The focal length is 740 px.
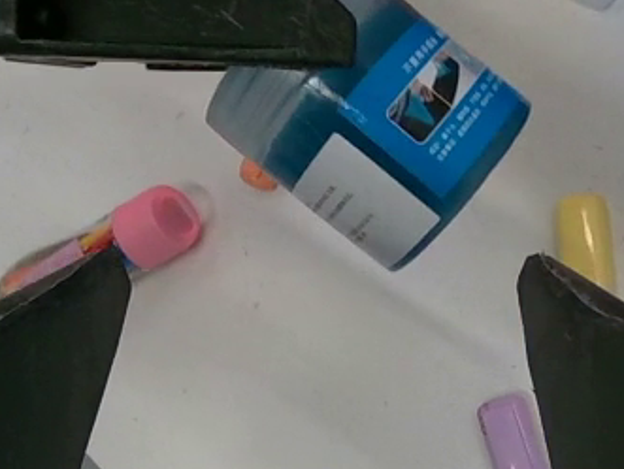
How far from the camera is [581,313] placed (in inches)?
4.35

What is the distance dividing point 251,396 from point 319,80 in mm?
267

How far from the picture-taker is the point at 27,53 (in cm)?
16.8

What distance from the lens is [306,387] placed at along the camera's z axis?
0.400m

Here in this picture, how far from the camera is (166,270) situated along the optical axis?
1.527ft

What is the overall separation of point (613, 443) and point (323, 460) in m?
0.303

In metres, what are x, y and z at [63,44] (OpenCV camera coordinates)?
(-0.057, -0.044, 0.169)

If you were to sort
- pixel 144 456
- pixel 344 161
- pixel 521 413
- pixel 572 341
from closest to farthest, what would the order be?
1. pixel 572 341
2. pixel 344 161
3. pixel 521 413
4. pixel 144 456

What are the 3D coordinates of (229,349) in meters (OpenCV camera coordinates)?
(-0.047, 0.065, 0.430)

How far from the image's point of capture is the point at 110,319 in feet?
0.479

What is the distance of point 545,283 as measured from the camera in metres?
0.131

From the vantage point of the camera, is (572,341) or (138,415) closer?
(572,341)

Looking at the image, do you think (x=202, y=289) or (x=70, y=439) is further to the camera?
(x=202, y=289)

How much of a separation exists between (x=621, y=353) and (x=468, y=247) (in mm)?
282

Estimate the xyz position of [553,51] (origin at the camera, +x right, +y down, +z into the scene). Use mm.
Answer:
(127, -96, 375)

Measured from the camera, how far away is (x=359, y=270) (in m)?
0.401

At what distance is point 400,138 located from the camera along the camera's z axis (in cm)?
18.2

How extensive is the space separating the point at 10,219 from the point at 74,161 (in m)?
0.067

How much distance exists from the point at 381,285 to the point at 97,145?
0.243m

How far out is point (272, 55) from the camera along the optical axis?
177 mm

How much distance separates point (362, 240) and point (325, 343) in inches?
8.21

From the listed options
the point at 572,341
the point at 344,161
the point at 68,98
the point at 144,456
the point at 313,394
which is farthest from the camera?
the point at 68,98
